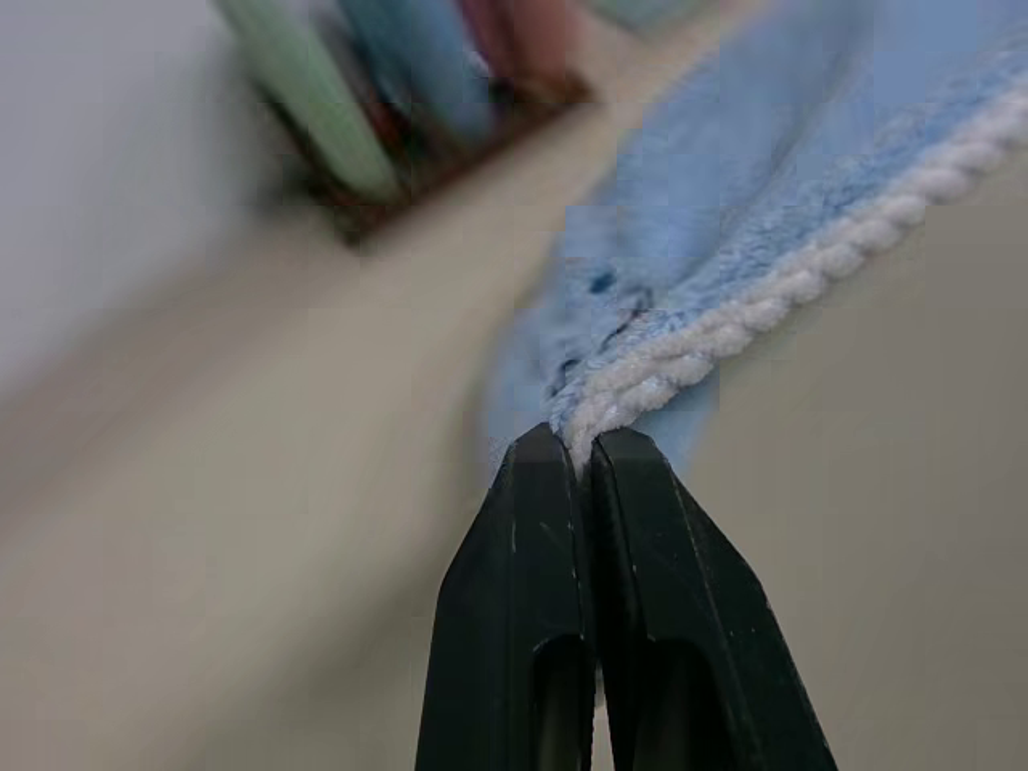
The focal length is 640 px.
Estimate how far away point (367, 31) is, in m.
0.389
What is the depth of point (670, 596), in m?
0.062
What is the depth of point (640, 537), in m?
0.068
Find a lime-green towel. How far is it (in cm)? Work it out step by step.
Location: (291, 60)
Opposite edges: (287, 109), (339, 72)
Apparent span = √((339 − 287)² + (109 − 72)²) = 64 px
Real span ≈ 3.7 cm
Depth = focal length × real span ÷ apparent span = 640 × 3.7 ÷ 64 = 37.0 cm
